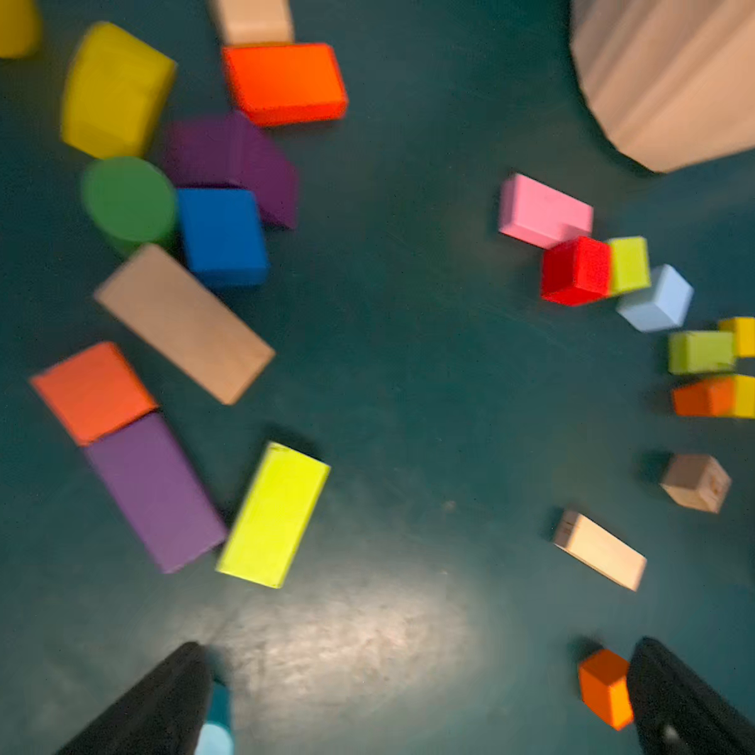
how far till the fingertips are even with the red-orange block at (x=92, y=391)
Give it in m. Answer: 0.092 metres
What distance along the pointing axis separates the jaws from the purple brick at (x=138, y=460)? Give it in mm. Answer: 87 millimetres
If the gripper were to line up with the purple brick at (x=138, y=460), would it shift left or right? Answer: left
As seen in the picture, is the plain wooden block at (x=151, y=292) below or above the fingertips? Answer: above
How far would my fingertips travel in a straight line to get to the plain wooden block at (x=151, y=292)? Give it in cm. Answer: 15.6 centimetres
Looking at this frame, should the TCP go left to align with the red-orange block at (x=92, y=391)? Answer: yes
